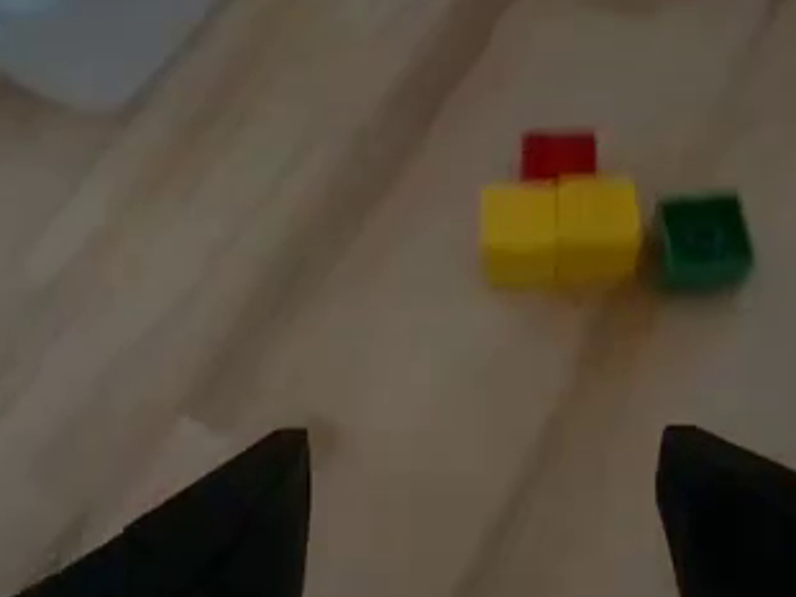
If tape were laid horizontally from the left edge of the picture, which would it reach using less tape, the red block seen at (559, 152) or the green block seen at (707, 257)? The red block.
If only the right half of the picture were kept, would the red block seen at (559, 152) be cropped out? No.
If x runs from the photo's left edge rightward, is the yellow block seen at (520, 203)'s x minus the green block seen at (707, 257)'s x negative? Yes.
